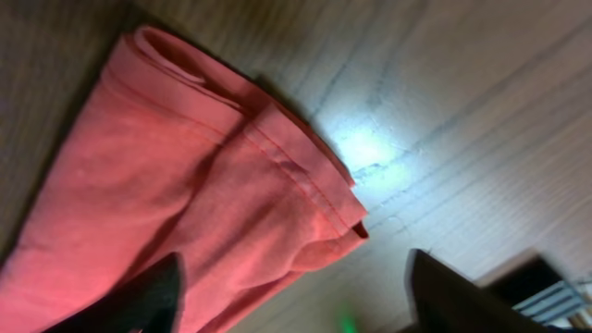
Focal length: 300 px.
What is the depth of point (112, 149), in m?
0.13
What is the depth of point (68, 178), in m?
0.14
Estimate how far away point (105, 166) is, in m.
0.13
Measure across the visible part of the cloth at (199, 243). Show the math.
Physical size ≈ 14.7 cm
Edge pixels: (53, 165), (283, 288)
Size in pixels = sqrt((283 - 53)^2 + (288 - 165)^2) = 261 px
